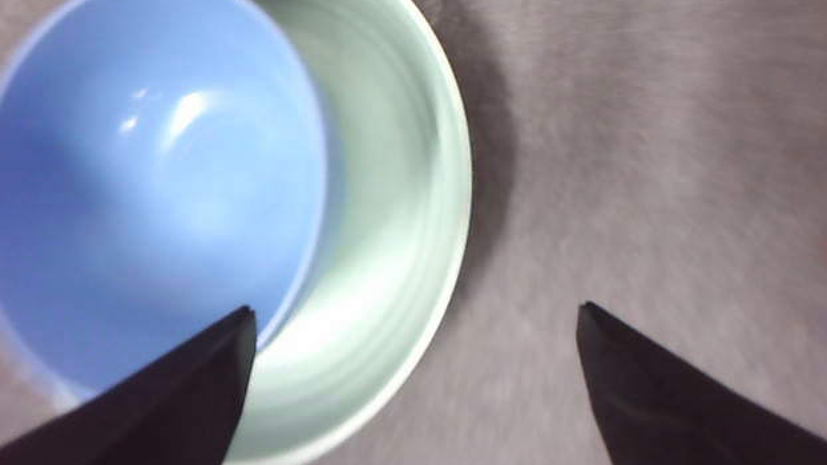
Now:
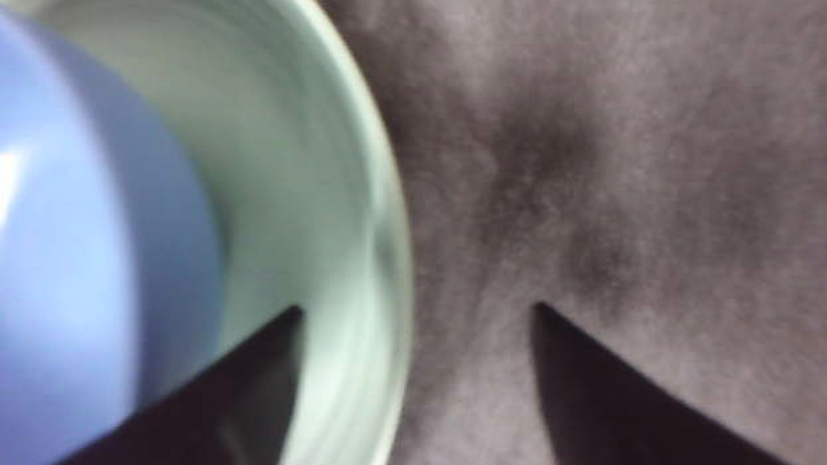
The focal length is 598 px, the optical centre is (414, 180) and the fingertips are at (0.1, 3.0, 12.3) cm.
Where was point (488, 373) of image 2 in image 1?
[513, 249]
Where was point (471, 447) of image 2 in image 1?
[503, 299]
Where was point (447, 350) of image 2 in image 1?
[486, 234]
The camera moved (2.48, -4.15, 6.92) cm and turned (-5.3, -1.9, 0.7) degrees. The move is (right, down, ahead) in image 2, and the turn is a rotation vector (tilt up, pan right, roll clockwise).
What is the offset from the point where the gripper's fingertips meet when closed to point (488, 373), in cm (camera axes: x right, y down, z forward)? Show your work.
Match in image 1: (513, 249)
Lens distortion: small
Without the rotation = (513, 249) rotated by (5.3, 1.9, -0.7) degrees = (533, 192)
Shift in y = 192 − 373 = -181 px
Pixels from centre = 192 − 180 = 12 px
Depth = (focal length × move down − pixels from centre × move ahead) / shift = (598 × (-4.15) − 12 × 6.92) / (-181) = (-2481.7 − 83.04) / (-181) = -2564.74 / (-181) = 14.2 cm
Right of the camera = (x − centre x) × depth / focal length = (488 − 414) × 14.2 / 598 = 1.8 cm
Down from the camera = (y − centre y) × depth / focal length = (373 − 180) × 14.2 / 598 = 4.6 cm
From the fingertips = (right, down, depth) − fingertips = (1.8, 4.6, 14.2) − (0.1, 3.0, 12.3) = (1.7, 1.6, 1.9) cm
Would closing now pinch that exact spot? no
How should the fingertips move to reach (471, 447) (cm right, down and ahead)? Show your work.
Match in image 1: (503, 299)
Lens distortion: small
Without the rotation = (503, 299) rotated by (5.3, 1.9, -0.7) degrees = (523, 242)
Shift in y = 242 − 447 = -205 px
Pixels from centre = 242 − 180 = 62 px
Depth = (focal length × move down − pixels from centre × move ahead) / shift = (598 × (-4.15) − 62 × 6.92) / (-205) = (-2481.7 − 429.04) / (-205) = -2910.74 / (-205) = 14.2 cm
Right of the camera = (x − centre x) × depth / focal length = (471 − 414) × 14.2 / 598 = 1.4 cm
Down from the camera = (y − centre y) × depth / focal length = (447 − 180) × 14.2 / 598 = 6.3 cm
From the fingertips = (right, down, depth) − fingertips = (1.4, 6.3, 14.2) − (0.1, 3.0, 12.3) = (1.3, 3.3, 1.9) cm
Would closing now pinch that exact spot? no
